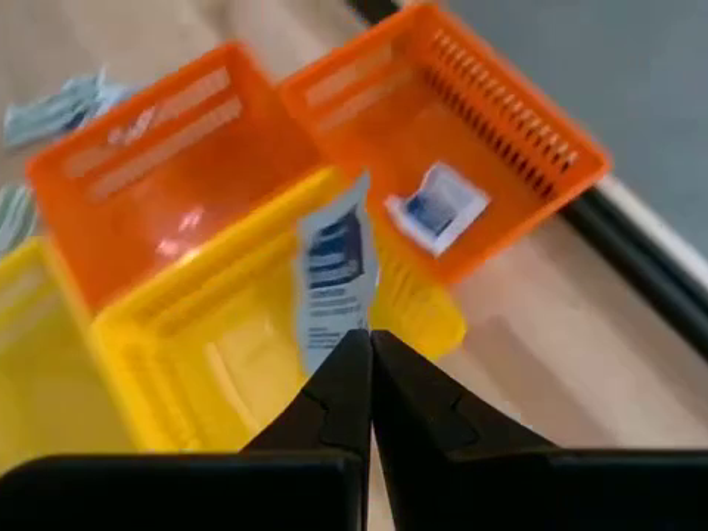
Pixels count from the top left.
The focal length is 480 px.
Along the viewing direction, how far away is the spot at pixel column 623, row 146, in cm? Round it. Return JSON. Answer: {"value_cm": 96}
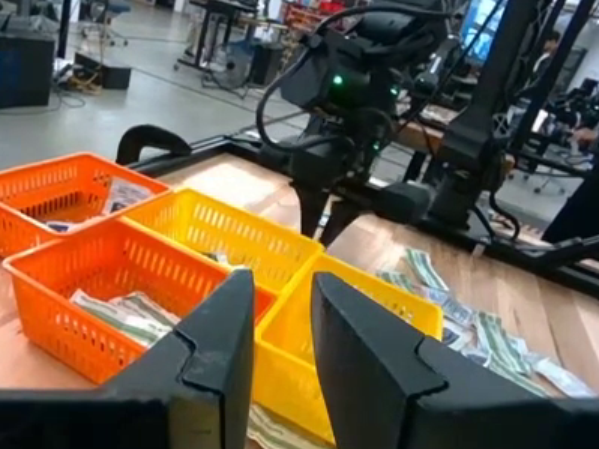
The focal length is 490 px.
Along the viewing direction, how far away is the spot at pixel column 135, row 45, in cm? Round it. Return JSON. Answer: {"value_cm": 403}
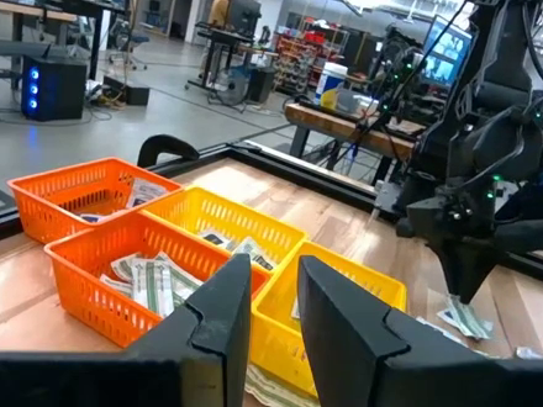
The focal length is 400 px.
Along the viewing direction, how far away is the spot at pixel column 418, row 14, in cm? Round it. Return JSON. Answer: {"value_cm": 372}
